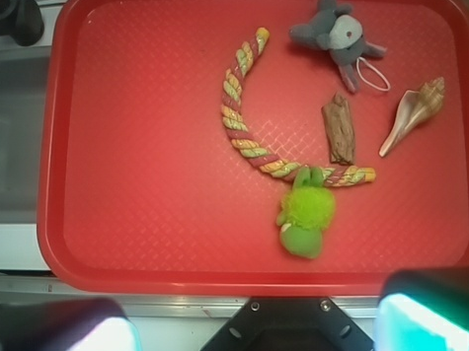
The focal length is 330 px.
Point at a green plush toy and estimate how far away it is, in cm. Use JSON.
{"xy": [305, 216], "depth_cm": 26.0}
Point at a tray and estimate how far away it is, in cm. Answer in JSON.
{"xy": [140, 218], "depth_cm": 29.2}
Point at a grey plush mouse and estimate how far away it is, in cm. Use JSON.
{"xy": [343, 36], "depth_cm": 27.3}
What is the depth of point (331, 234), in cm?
29.4
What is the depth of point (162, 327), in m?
0.29
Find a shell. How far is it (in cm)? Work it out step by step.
Position in the image: (414, 116)
Endpoints: (400, 102), (418, 124)
Apparent span = sqrt((418 - 400)^2 + (124 - 102)^2) = 28 px
Physical span: about 2.6 cm
Depth = focal length * physical span / apparent span = 330 * 2.6 / 28 = 30.6 cm
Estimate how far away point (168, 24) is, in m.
0.31
